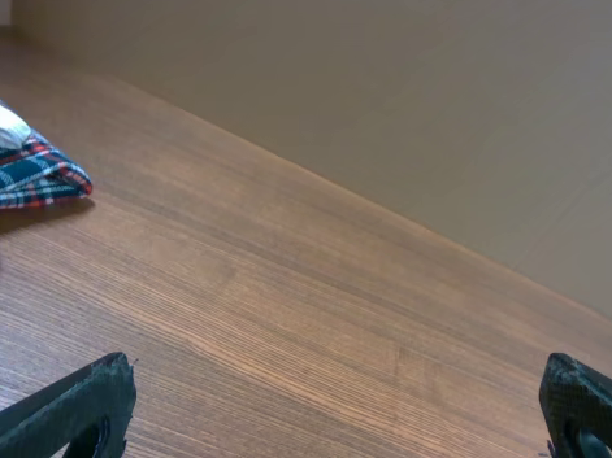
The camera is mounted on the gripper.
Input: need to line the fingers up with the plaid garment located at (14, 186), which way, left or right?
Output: Left
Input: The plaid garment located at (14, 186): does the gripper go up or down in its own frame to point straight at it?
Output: Down
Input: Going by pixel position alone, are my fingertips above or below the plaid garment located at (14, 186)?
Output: Below
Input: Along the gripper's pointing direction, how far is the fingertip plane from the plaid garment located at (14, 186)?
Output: About 0.216 meters
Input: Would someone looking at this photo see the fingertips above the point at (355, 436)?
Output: Yes
